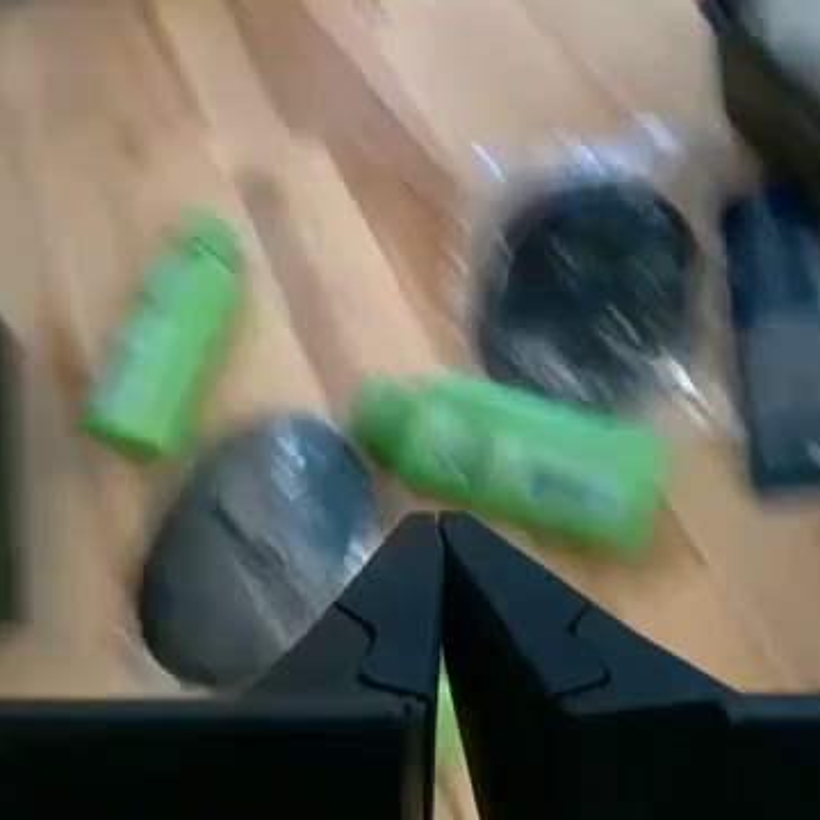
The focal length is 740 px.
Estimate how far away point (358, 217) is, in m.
0.306
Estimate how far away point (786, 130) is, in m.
0.234
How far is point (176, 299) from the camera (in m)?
0.279
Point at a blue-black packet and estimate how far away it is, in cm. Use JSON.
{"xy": [814, 417], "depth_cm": 22.5}
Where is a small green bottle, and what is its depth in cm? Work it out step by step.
Pixel: (556, 468)
Endpoints: (351, 408), (660, 497)
Span in pixels = √((660 − 351)² + (497 − 408)²) = 322 px
Real span ≈ 10.0 cm
Depth = focal length × real span / span in pixels = 740 × 10.0 / 322 = 23.0 cm
